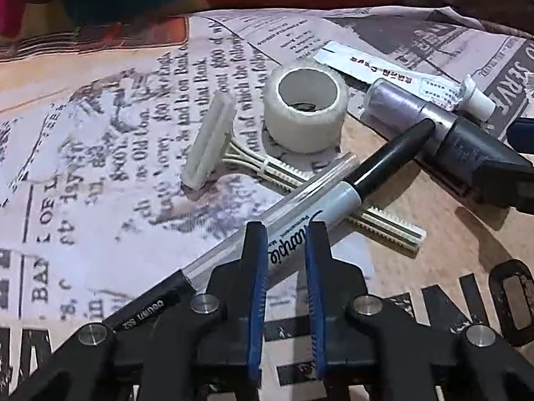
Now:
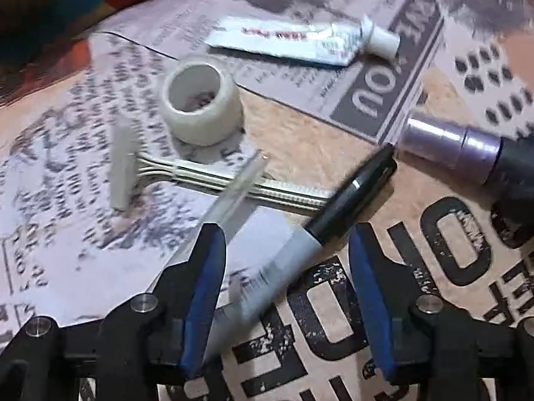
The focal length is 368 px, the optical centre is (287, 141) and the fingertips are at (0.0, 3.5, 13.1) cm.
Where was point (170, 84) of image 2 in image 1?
[282, 79]
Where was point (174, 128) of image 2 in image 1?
[272, 125]
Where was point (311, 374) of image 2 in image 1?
out of view
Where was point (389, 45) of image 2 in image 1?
[485, 108]
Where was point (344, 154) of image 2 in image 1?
[430, 196]
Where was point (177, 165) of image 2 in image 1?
[268, 162]
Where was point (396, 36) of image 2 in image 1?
[492, 101]
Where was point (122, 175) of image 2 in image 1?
[208, 153]
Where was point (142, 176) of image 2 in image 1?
[223, 162]
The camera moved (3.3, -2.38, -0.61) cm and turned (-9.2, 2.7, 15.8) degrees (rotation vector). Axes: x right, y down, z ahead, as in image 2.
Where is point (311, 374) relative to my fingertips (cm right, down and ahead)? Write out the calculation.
In image 1: out of view, so can't triangulate
Depth by eye ≈ 12.6 cm
Right of the camera ≈ 1.0 cm
Down from the camera ≈ 9.3 cm
From the fingertips = (right, down, depth) − fingertips = (1.0, 9.3, 12.6) − (0.0, 3.5, 13.1) = (1.0, 5.8, -0.5) cm
Between the fingers? no
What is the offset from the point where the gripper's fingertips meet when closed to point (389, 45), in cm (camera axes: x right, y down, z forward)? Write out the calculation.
In image 1: (485, 108)
Lens distortion: too large to triangulate
Depth by eye ≈ 18.2 cm
Right of the camera ≈ 5.3 cm
Down from the camera ≈ -5.0 cm
From the fingertips = (right, down, depth) − fingertips = (5.3, -5.0, 18.2) − (0.0, 3.5, 13.1) = (5.3, -8.5, 5.1) cm
Between the fingers? no
